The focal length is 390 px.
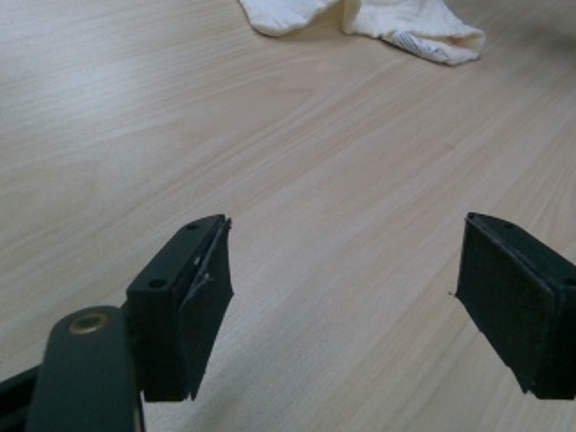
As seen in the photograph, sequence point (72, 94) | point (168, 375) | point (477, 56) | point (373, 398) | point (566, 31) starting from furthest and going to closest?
point (566, 31)
point (477, 56)
point (72, 94)
point (373, 398)
point (168, 375)

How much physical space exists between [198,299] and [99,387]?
2.7cm

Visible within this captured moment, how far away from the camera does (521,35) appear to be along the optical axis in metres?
0.36

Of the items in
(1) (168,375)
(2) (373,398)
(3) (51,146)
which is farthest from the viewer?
(3) (51,146)

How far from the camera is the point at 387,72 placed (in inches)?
11.01

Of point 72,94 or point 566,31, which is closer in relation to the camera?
point 72,94

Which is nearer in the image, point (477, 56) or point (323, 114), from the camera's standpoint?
point (323, 114)

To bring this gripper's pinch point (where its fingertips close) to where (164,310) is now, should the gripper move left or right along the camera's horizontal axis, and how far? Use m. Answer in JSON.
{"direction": "left", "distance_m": 0.037}

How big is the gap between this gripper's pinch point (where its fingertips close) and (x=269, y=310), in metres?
0.06

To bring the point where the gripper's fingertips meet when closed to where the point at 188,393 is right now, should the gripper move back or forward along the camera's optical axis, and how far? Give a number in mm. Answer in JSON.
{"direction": "back", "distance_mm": 41}

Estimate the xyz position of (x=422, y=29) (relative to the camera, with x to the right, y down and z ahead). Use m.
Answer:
(0.110, -0.153, 0.314)

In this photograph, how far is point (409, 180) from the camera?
21.6cm

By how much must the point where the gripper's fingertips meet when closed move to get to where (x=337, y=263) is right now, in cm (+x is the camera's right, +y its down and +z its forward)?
(0.7, 1.4, 6.5)

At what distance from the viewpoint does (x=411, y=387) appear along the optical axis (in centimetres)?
15.0

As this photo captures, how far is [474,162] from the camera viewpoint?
235mm

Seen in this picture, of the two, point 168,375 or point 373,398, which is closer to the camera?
point 168,375

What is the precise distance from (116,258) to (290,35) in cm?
20.9

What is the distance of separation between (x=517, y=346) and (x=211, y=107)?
19.6 cm

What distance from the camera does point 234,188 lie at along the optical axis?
0.19 metres

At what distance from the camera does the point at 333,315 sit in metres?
0.16

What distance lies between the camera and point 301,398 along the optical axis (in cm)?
14.2

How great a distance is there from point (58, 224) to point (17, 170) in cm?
3.7

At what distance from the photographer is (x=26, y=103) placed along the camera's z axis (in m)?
0.20

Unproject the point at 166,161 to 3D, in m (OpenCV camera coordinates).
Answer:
(-0.060, -0.027, 0.197)

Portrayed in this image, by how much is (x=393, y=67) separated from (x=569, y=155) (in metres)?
0.14

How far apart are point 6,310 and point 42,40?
0.563ft

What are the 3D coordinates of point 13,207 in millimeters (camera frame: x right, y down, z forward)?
(-115, -3, 169)
